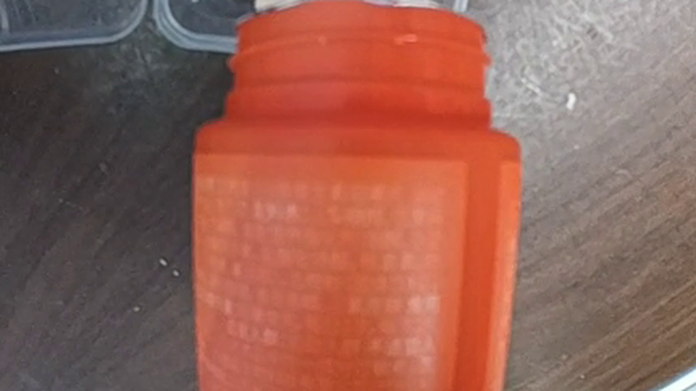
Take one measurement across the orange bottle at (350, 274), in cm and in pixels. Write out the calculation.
True size ≈ 4.6 cm
Endpoints: (196, 274), (512, 274)
Size in the image = 512 - 196 = 316 px
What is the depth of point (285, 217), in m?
0.066
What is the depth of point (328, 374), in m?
0.065
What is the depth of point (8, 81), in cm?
13.6
